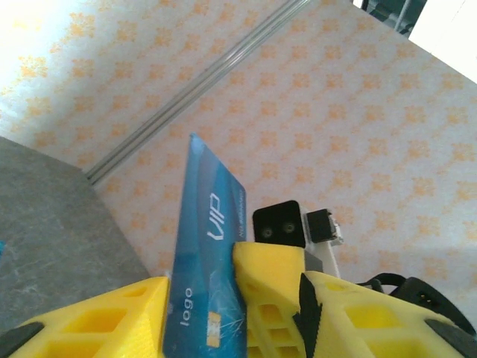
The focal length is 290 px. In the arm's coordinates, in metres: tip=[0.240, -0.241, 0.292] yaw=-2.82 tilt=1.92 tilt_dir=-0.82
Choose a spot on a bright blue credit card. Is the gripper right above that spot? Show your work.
Bright blue credit card: at (206, 324)
Spot straight below the gripper: (194, 327)
Offset right in the image: about 0.003 m
Offset up in the image: about 0.003 m
Image right, in the arm's axes = (cos(yaw), sin(yaw)) = (cos(-2.82), sin(-2.82)) = (-0.949, -0.316)
Image up, in the arm's axes = (-sin(yaw), cos(yaw)) = (0.316, -0.949)
Move = offset right * image right + offset up * image up = 0.003 * (-0.949, -0.316) + 0.003 * (0.316, -0.949) = (-0.002, -0.004) m
New position = tip + move = (0.240, -0.241) + (-0.002, -0.004) = (0.238, -0.245) m
Distance to move = sqrt((-0.002)^2 + (-0.004)^2) = 0.004 m
Lined up (within 0.02 m)? 0.004 < 0.02, so yes
